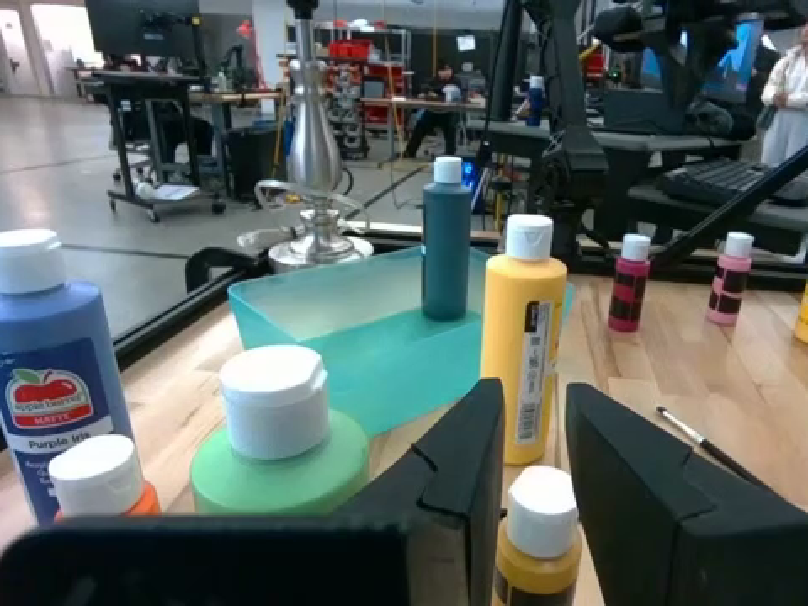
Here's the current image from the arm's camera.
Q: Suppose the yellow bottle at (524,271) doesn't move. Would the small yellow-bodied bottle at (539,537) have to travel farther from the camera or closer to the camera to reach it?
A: farther
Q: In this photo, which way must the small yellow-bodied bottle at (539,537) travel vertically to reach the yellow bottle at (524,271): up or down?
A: up
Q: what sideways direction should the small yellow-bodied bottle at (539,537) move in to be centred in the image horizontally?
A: left
